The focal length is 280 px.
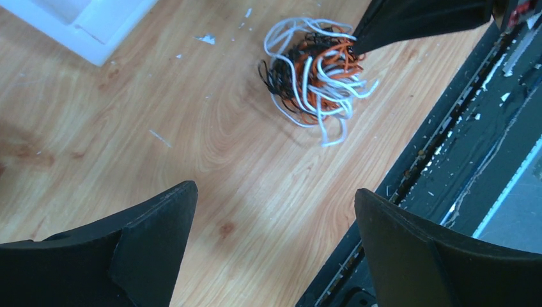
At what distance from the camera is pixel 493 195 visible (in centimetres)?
34.2

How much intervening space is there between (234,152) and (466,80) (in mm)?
275

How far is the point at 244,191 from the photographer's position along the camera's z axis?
0.265m

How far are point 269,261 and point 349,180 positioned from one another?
0.388 ft

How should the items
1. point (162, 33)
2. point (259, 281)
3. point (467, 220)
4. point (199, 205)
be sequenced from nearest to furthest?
point (162, 33) → point (199, 205) → point (259, 281) → point (467, 220)

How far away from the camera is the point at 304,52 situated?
214 millimetres

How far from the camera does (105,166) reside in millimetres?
230

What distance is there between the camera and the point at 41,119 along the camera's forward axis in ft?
0.700

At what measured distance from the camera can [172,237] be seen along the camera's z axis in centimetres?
11.9

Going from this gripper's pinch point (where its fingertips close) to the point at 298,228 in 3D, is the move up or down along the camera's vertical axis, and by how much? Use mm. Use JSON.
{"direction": "down", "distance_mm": 57}

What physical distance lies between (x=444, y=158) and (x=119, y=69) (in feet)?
1.133

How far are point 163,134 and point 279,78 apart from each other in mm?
111

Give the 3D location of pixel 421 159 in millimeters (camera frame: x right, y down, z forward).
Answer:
(169, 4, 318)

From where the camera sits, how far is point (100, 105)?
222 mm

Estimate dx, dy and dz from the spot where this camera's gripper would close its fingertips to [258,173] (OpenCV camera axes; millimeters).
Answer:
(-16, -2, 116)

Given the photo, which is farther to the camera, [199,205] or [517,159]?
[517,159]

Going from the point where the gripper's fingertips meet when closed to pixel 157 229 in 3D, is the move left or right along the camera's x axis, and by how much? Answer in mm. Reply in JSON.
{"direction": "left", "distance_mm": 44}

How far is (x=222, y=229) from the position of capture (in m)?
0.266

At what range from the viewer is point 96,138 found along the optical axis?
225 millimetres

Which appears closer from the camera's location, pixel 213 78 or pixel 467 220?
pixel 213 78

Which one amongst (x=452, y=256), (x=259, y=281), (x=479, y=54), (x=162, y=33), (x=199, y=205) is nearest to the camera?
(x=452, y=256)

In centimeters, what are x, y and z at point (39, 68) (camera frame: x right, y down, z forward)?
(-18.0, -6.7, 20.7)

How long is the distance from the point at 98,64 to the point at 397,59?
0.875 feet

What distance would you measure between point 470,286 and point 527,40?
39.5cm

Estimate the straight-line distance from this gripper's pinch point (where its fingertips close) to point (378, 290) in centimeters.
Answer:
6.7

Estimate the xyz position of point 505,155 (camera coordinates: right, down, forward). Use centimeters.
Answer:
(28.4, -0.1, 33.6)

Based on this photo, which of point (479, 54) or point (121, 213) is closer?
point (121, 213)
